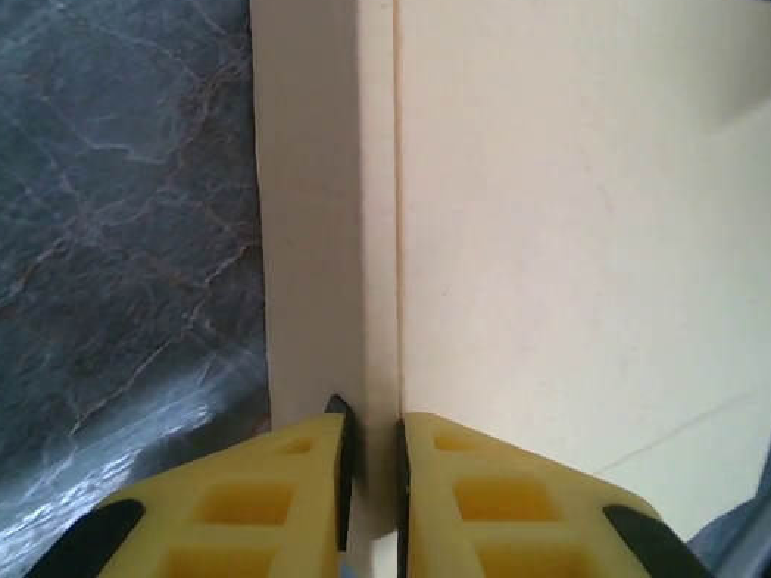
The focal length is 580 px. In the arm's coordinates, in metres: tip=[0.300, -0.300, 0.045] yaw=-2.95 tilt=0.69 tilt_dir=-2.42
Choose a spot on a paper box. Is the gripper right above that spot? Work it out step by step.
Paper box: pixel (592, 240)
Spot straight below the gripper: (369, 440)
Gap right in the image ~ 0.049 m
Gap up in the image ~ 0.028 m
Image right, in the arm's axes = (cos(yaw), sin(yaw)) = (cos(-2.95), sin(-2.95)) = (-0.982, -0.190)
Image up, in the arm's axes = (-sin(yaw), cos(yaw)) = (0.190, -0.982)
Move = gap right * image right + gap up * image up = 0.049 * (-0.982, -0.190) + 0.028 * (0.190, -0.982) = (-0.043, -0.037) m
Target = tip + move = (0.300, -0.300) + (-0.043, -0.037) = (0.257, -0.337) m
Distance to move = sqrt((-0.043)**2 + (-0.037)**2) = 0.057 m
Lined up (within 0.02 m)? 0.057 >= 0.02, so no
